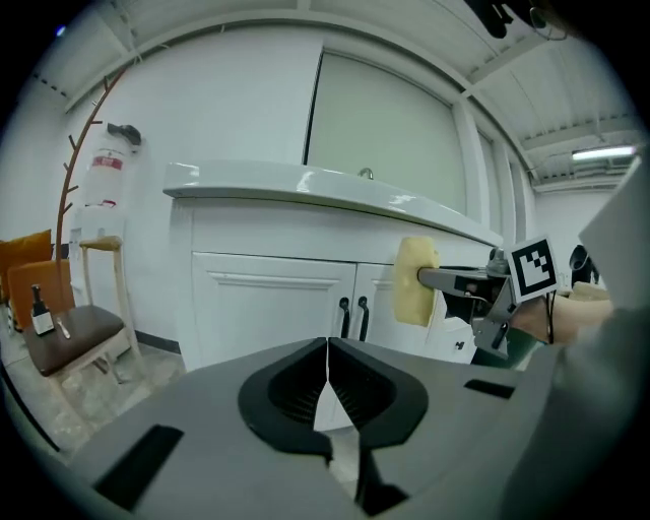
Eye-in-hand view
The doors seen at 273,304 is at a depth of 25.3 cm.
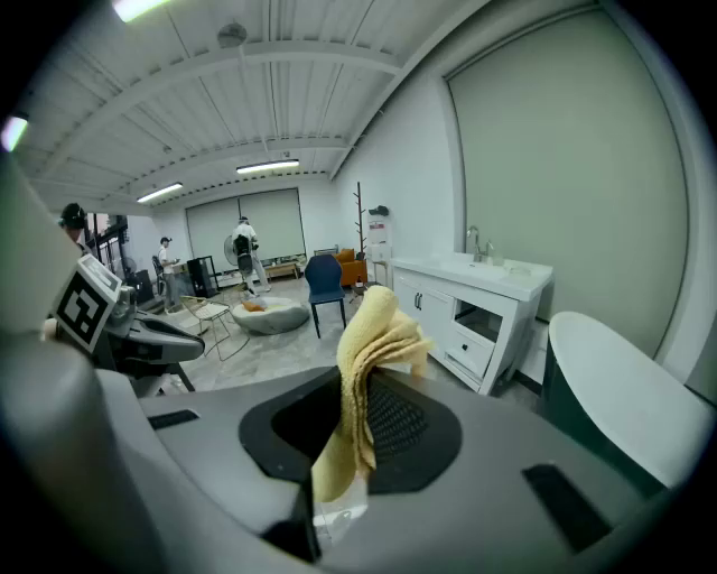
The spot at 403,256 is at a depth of 206.6 cm.
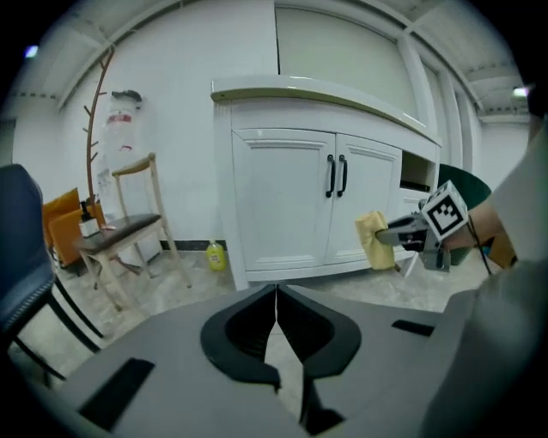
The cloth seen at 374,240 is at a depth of 26.6 cm.
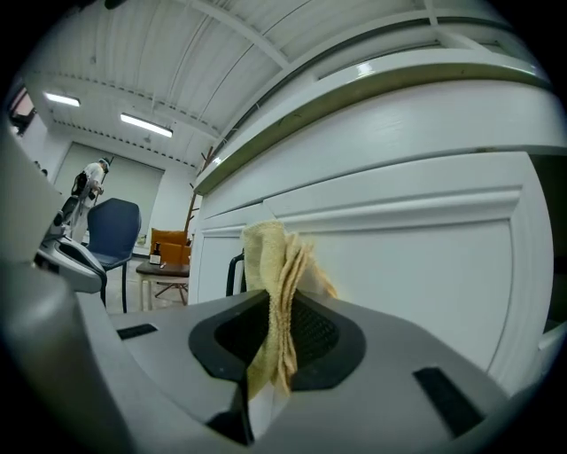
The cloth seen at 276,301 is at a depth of 9.3 cm.
